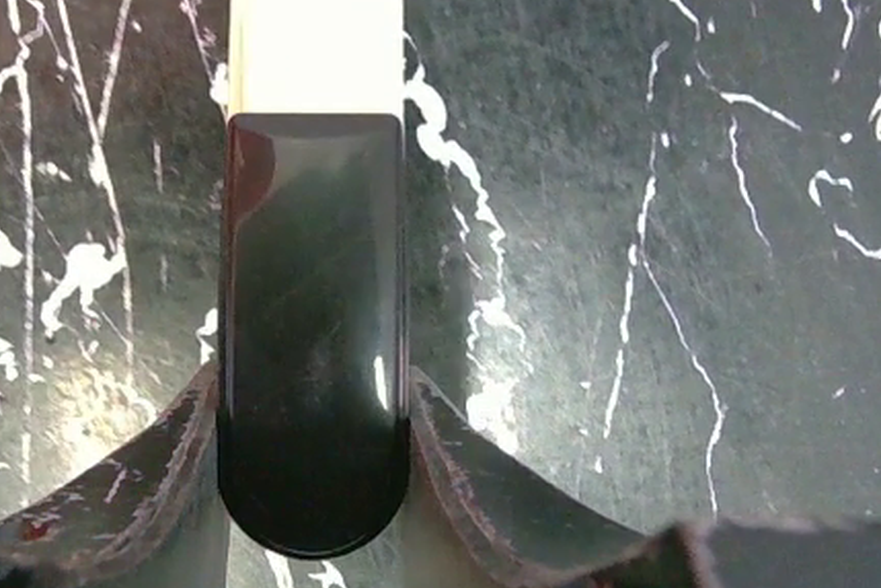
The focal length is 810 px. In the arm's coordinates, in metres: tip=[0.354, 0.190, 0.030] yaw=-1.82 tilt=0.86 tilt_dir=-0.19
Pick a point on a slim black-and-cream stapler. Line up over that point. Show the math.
Slim black-and-cream stapler: at (313, 276)
Going straight down, the gripper lands at: (316, 391)
Error right in the image ≈ 0.003 m
Error up in the image ≈ 0.021 m
Image right, in the arm's axes = (cos(yaw), sin(yaw)) = (cos(-1.82), sin(-1.82)) = (-0.247, -0.969)
Image up, in the arm's axes = (-sin(yaw), cos(yaw)) = (0.969, -0.247)
Move = error right * image right + error up * image up = 0.003 * (-0.247, -0.969) + 0.021 * (0.969, -0.247) = (0.020, -0.008) m
Goal = tip + move = (0.354, 0.190) + (0.020, -0.008) = (0.374, 0.182) m
Distance to move = sqrt(0.020^2 + (-0.008)^2) = 0.022 m
Lined up before the move (within 0.02 m)? 0.022 >= 0.02, so no
